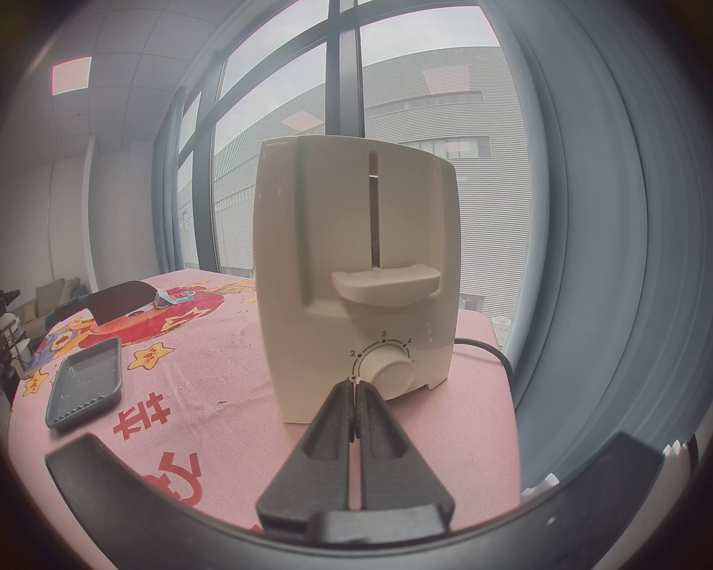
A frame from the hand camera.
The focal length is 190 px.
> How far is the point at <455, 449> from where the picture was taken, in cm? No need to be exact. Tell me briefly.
Somewhere near 8 centimetres.
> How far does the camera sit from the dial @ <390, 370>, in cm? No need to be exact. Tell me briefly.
About 9 centimetres from the camera.
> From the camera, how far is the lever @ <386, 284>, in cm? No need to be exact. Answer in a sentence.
The camera is 8 centimetres from the lever @ <386, 284>.
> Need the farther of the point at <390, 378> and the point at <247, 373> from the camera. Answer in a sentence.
The point at <247, 373> is further.
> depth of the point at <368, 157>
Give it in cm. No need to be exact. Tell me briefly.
8 centimetres or so.
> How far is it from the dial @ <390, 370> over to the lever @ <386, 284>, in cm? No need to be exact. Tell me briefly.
Roughly 5 centimetres.
